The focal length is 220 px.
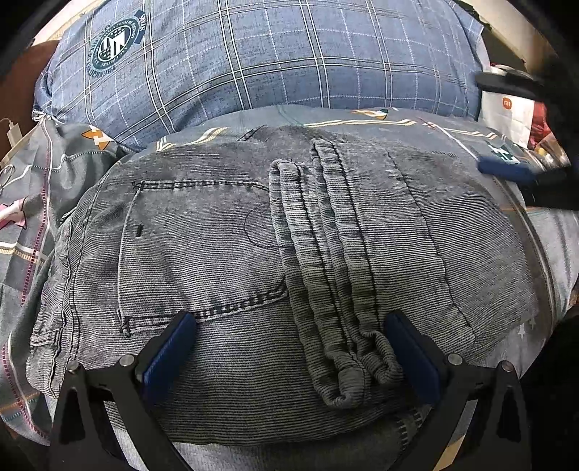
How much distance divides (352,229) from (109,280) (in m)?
0.14

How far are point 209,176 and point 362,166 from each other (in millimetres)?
113

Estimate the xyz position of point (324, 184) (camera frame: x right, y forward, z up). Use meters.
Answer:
(0.022, 0.131, 0.039)

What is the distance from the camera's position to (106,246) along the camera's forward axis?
0.11 meters

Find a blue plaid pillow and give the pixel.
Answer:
(253, 54)

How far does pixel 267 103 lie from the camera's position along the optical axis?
351mm

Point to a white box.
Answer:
(507, 109)

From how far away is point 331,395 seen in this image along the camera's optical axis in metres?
0.08

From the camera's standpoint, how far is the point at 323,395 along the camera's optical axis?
3.12 inches

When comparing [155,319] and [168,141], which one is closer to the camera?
[155,319]

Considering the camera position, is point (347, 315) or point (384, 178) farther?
point (384, 178)

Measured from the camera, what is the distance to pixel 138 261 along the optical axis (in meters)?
0.10

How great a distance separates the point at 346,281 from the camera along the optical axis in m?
0.11

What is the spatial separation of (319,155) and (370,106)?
1.234 feet

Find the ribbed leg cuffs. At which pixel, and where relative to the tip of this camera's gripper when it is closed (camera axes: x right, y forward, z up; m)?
[326, 261], offset (0.019, -0.018, 0.028)

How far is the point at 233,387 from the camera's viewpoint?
0.08 meters

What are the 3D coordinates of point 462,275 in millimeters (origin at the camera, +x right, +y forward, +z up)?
(107, 106, -17)

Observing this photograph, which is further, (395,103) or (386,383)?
(395,103)

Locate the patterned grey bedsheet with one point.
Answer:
[29, 232]

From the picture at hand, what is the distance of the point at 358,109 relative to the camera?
1.107 feet

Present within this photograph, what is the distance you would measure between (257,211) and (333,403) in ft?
0.38
